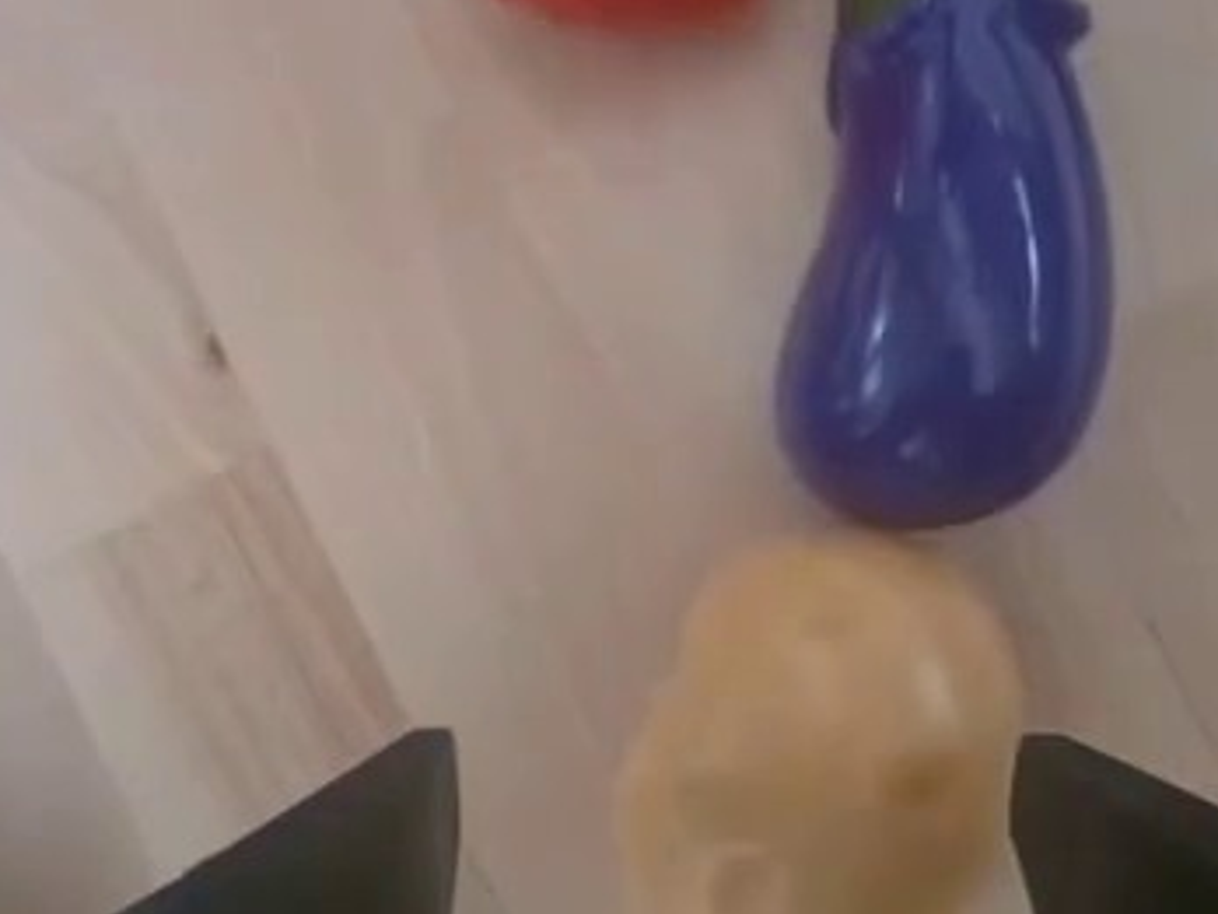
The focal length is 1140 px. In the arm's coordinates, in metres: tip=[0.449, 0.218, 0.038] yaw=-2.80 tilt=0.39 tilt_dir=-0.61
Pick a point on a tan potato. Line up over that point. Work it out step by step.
Tan potato: pixel (817, 821)
Spot straight below the gripper: (774, 773)
Offset right in the image: about 0.005 m
Offset up in the image: about -0.005 m
Image right, in the arm's axes = (cos(yaw), sin(yaw)) = (cos(-2.80), sin(-2.80)) = (-0.942, -0.335)
Image up, in the arm's axes = (-sin(yaw), cos(yaw)) = (0.335, -0.942)
Move = offset right * image right + offset up * image up = 0.005 * (-0.942, -0.335) + (-0.005) * (0.335, -0.942) = (-0.006, 0.003) m
Goal = tip + move = (0.449, 0.218) + (-0.006, 0.003) = (0.443, 0.221) m
Length of the move = sqrt((-0.006)^2 + 0.003^2) = 0.007 m
Lined up before the move (within 0.02 m)? 0.007 < 0.02, so yes
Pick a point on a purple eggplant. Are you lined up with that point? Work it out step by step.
Purple eggplant: pixel (960, 285)
Spot straight below the gripper: (774, 773)
Offset right in the image: about 0.017 m
Offset up in the image: about 0.049 m
Image right, in the arm's axes = (cos(yaw), sin(yaw)) = (cos(-2.80), sin(-2.80)) = (-0.942, -0.335)
Image up, in the arm's axes = (-sin(yaw), cos(yaw)) = (0.335, -0.942)
Move = offset right * image right + offset up * image up = 0.017 * (-0.942, -0.335) + 0.049 * (0.335, -0.942) = (0.000, -0.052) m
Goal = tip + move = (0.449, 0.218) + (0.000, -0.052) = (0.449, 0.166) m
Length of the move = sqrt(0.000^2 + (-0.052)^2) = 0.052 m
Lined up (within 0.02 m)? 0.052 >= 0.02, so no
